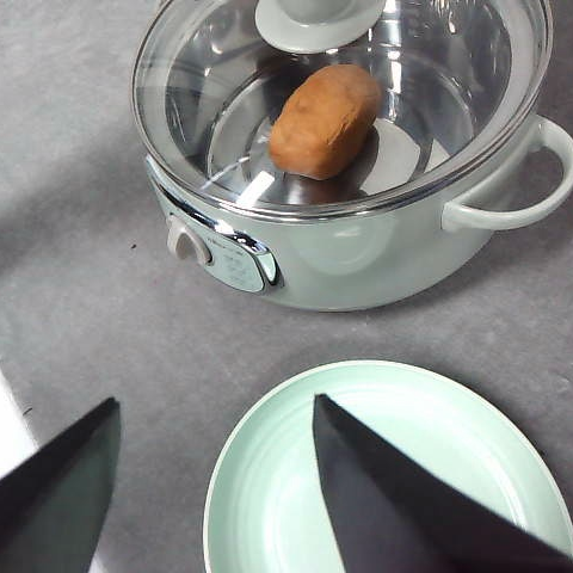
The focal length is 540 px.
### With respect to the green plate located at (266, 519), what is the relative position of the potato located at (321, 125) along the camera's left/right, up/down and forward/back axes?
4 cm right, 25 cm up, 1 cm forward.

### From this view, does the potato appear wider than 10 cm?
Nope.

